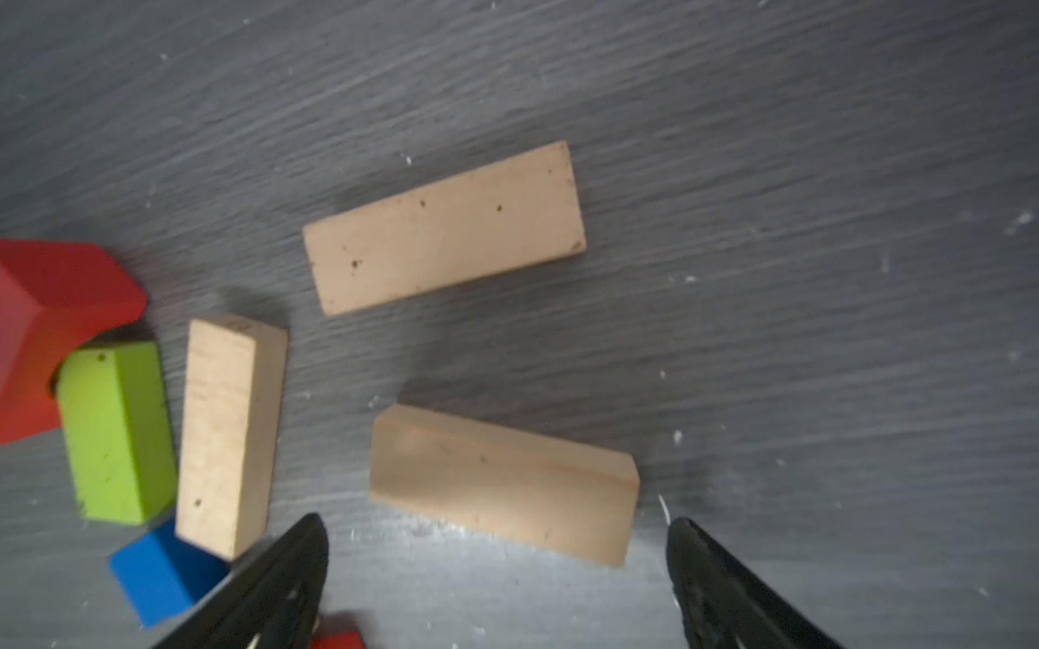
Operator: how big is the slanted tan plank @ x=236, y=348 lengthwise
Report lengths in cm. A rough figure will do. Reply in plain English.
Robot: Lengthwise, the slanted tan plank @ x=236, y=348 comes in at around 8 centimetres.
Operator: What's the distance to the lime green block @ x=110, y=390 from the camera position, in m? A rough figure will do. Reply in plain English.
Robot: The depth of the lime green block @ x=110, y=390 is 0.12 metres.
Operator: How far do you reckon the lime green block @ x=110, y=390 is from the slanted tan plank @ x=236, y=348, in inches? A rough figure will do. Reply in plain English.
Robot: Going straight from the lime green block @ x=110, y=390 to the slanted tan plank @ x=236, y=348 covers 2 inches.
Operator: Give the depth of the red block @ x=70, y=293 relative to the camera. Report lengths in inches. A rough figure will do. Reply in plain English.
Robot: Looking through the camera, the red block @ x=70, y=293 is about 5 inches away.
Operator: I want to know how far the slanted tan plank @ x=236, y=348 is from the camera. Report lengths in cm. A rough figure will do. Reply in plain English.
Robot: Along the camera's viewing axis, the slanted tan plank @ x=236, y=348 is 11 centimetres out.
